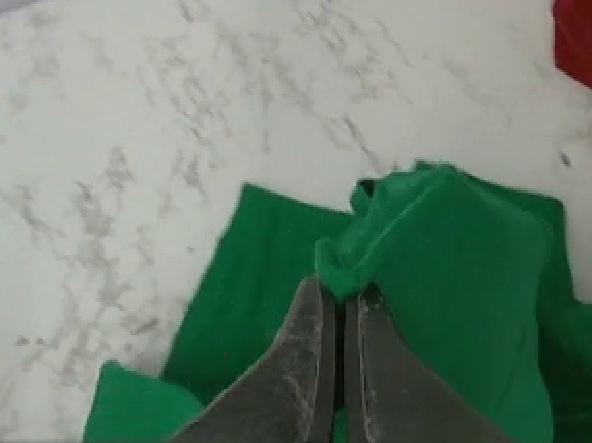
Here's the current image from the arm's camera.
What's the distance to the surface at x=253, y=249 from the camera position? 65.5 centimeters
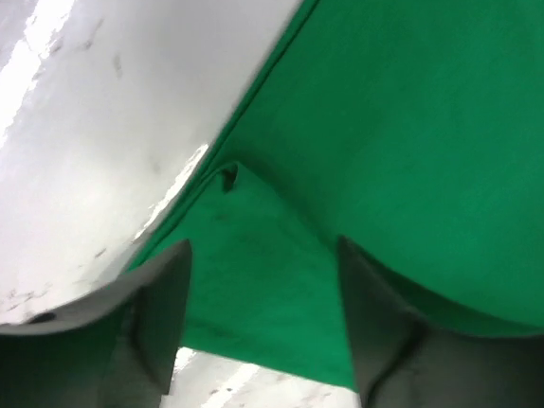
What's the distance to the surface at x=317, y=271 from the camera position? 23.8 centimeters
